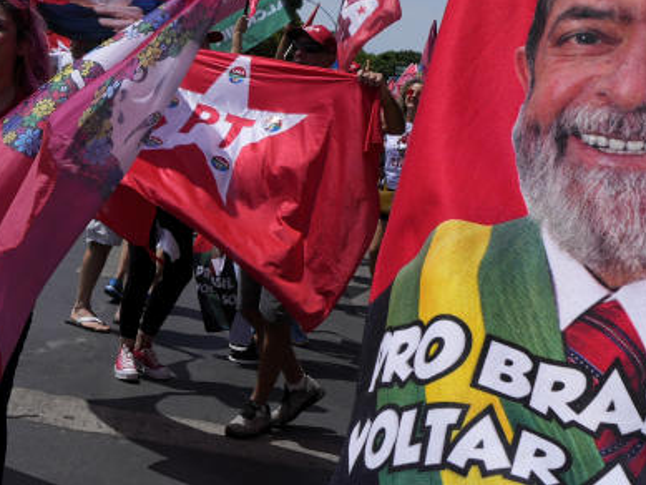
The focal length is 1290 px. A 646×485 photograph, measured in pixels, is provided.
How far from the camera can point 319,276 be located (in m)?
5.94

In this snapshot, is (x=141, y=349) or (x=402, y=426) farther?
(x=141, y=349)

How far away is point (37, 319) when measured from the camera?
8.50 meters

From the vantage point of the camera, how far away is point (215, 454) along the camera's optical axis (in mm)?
6093

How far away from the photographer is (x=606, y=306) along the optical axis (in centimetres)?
220

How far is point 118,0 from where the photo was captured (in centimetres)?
681

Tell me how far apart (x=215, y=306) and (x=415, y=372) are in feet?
20.3

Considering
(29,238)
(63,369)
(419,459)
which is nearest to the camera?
(419,459)

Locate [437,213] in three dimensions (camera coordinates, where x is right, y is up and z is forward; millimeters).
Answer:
(213, 53, 2423)

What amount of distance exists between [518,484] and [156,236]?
552 cm

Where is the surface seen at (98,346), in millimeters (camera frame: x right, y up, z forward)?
(-1394, -644, 7973)

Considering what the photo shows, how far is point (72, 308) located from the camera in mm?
8917

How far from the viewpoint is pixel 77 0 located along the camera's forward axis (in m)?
6.80

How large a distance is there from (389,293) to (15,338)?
153 cm

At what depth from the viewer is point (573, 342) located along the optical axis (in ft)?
7.16

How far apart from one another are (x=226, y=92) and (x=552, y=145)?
4.22 metres

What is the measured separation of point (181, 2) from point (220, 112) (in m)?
2.33

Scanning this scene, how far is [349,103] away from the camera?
6.32m

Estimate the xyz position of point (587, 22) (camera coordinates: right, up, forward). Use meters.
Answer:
(0.48, 0.40, 2.40)

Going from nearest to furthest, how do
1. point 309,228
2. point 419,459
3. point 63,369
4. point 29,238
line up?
1. point 419,459
2. point 29,238
3. point 309,228
4. point 63,369

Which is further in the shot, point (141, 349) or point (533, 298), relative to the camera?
point (141, 349)

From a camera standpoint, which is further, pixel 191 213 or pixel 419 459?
pixel 191 213

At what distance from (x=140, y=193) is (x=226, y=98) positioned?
658 mm
